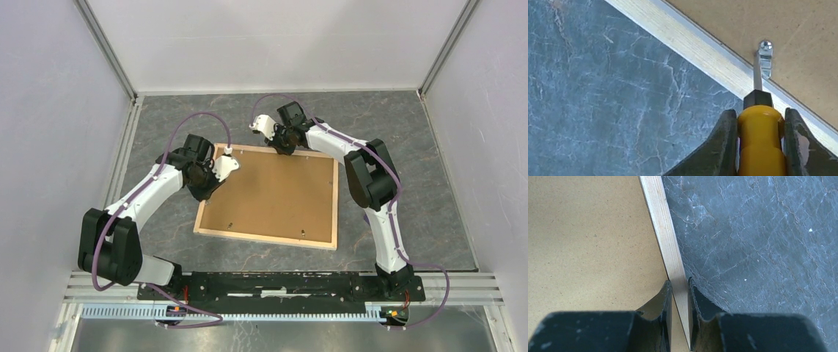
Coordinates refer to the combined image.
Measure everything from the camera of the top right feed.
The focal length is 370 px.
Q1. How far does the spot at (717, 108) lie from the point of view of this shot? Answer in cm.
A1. 23 cm

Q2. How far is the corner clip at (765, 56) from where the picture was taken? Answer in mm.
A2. 194 mm

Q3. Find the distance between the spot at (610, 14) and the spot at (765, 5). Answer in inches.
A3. 4 in

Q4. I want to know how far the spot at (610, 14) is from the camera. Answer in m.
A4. 0.22 m

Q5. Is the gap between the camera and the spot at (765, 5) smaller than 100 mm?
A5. No

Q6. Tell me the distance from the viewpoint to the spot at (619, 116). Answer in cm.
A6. 26 cm

